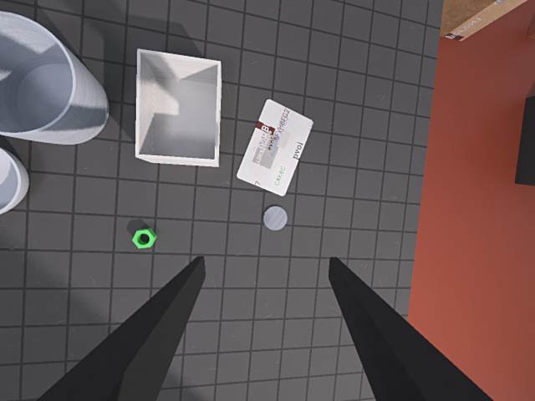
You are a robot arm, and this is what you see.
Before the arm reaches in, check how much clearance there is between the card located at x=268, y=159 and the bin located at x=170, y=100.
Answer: 2.0 centimeters
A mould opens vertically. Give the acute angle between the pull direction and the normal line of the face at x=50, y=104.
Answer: 0 deg
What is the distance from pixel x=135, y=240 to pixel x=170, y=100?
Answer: 13.2 centimeters
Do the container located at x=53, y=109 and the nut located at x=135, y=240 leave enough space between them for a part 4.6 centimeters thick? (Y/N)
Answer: Y
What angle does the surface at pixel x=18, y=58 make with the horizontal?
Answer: 85 deg
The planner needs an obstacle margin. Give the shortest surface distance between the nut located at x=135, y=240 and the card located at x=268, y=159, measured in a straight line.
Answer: 9.6 centimeters
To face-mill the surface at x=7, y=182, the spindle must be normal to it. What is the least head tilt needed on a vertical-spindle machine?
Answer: 0 deg
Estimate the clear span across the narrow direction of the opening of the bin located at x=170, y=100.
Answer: 5.7 centimeters
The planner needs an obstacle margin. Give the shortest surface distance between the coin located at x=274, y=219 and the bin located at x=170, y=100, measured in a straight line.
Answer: 6.6 centimeters
